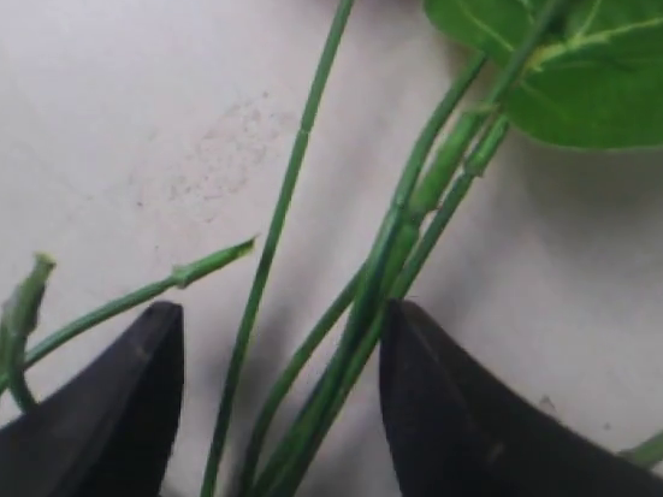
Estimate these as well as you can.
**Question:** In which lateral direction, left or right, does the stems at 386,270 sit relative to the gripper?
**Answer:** right

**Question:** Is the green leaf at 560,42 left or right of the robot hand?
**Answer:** right

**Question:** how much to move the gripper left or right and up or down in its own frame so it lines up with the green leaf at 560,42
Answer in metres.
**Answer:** right: 0.051 metres, up: 0.058 metres

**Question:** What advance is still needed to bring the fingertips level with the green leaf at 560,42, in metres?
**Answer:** 0.009 metres

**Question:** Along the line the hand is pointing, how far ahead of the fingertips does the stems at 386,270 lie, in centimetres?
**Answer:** 2.3 centimetres

